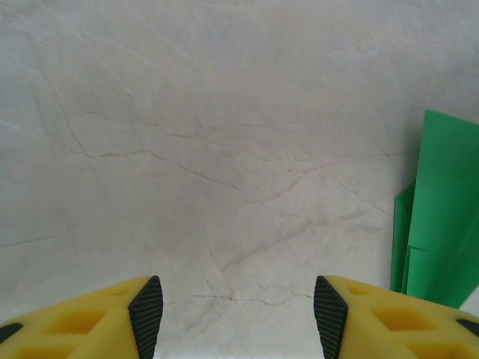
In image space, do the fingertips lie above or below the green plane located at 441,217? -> below
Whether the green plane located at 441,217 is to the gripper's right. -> yes
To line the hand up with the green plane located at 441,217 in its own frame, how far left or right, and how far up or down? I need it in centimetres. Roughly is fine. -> right by 14, then down by 4
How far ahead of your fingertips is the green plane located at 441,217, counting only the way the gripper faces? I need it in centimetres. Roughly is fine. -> 10
